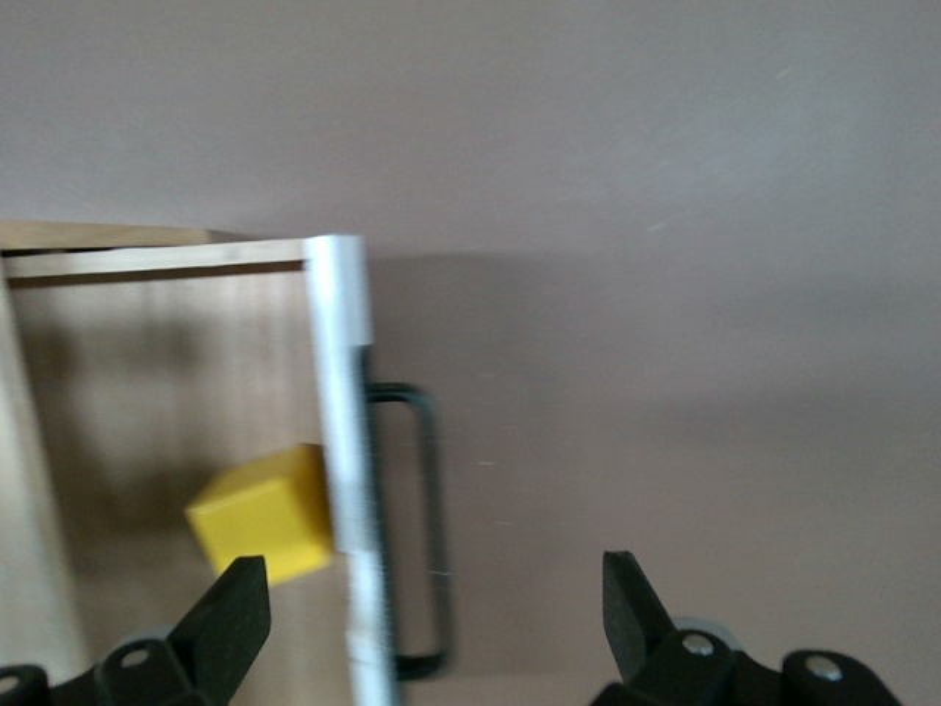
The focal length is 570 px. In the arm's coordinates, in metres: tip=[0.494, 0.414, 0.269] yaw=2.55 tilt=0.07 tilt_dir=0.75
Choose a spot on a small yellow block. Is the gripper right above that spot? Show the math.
Small yellow block: at (266, 506)
Spot straight below the gripper: (462, 366)
Offset right in the image ≈ -0.086 m
Offset up in the image ≈ -0.028 m
Image right, in the arm's axes = (cos(yaw), sin(yaw)) = (cos(2.55), sin(2.55)) = (-0.830, 0.558)
Image up, in the arm's axes = (-sin(yaw), cos(yaw)) = (-0.558, -0.830)
Move = offset right × image right + offset up × image up = -0.086 × (-0.830, 0.558) + (-0.028) × (-0.558, -0.830) = (0.087, -0.025) m
Goal = tip + move = (0.494, 0.414) + (0.087, -0.025) = (0.581, 0.389) m
Distance to move = √(0.087² + (-0.025)²) = 0.091 m
Lined up (within 0.02 m)? 0.091 ≥ 0.02, so no
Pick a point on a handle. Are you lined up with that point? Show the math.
Handle: at (409, 665)
Spot straight below the gripper: (462, 366)
Offset right in the image ≈ -0.028 m
Offset up in the image ≈ -0.140 m
Image right, in the arm's axes = (cos(yaw), sin(yaw)) = (cos(2.55), sin(2.55)) = (-0.830, 0.558)
Image up, in the arm's axes = (-sin(yaw), cos(yaw)) = (-0.558, -0.830)
Move = offset right × image right + offset up × image up = -0.028 × (-0.830, 0.558) + (-0.140) × (-0.558, -0.830) = (0.101, 0.101) m
Goal = tip + move = (0.494, 0.414) + (0.101, 0.101) = (0.595, 0.515) m
Distance to move = √(0.101² + 0.101²) = 0.143 m
Lined up (within 0.02 m)? 0.143 ≥ 0.02, so no
